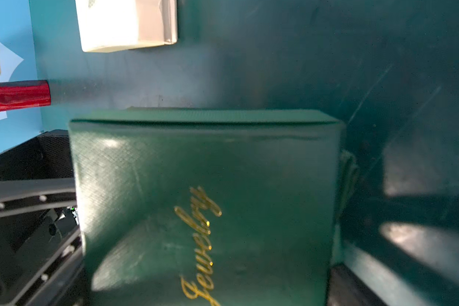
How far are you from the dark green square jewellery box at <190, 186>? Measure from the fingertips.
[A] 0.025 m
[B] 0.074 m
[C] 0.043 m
[C] 0.043 m

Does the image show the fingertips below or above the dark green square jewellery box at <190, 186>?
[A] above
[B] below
[B] below

